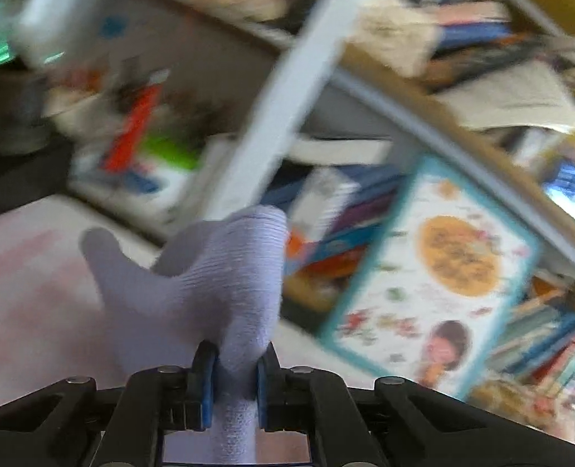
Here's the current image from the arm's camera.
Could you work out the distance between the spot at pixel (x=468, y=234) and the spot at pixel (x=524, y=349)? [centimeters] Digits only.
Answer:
27.7
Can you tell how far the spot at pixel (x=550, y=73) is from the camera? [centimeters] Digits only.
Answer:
46.7
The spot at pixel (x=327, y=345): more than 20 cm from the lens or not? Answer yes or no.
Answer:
Yes.
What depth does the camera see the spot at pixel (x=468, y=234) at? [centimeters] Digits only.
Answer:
53.0
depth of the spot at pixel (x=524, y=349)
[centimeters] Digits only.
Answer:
62.5
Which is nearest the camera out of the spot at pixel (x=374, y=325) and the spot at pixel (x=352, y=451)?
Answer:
spot at pixel (x=352, y=451)
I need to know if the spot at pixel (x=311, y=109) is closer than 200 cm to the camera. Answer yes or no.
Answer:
Yes.
